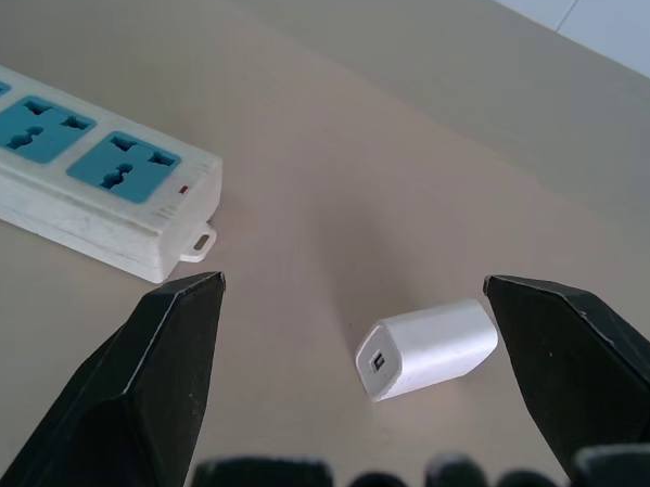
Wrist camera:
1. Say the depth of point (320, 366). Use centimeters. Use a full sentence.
From the viewpoint of this photo, point (320, 366) is 19.5 cm away.
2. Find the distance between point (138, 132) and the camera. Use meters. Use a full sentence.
The distance from the camera to point (138, 132) is 0.197 m.
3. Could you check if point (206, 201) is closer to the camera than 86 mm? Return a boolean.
False
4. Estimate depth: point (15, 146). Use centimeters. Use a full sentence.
The camera is separated from point (15, 146) by 18.2 cm.
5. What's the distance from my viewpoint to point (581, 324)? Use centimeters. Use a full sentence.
The range from the camera to point (581, 324) is 7.0 cm.
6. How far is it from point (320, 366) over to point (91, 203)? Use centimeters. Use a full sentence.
Point (91, 203) lies at a distance from point (320, 366) of about 11.8 cm.
